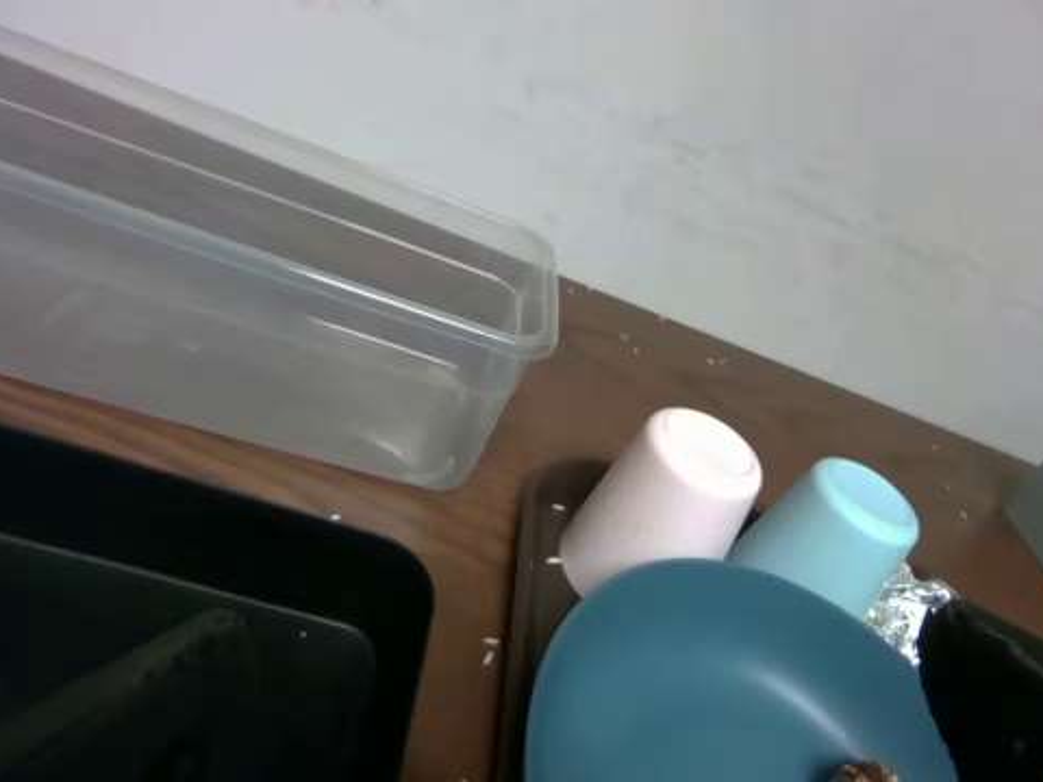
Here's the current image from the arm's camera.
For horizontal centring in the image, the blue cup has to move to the left.
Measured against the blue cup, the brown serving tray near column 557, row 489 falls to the left in the image.
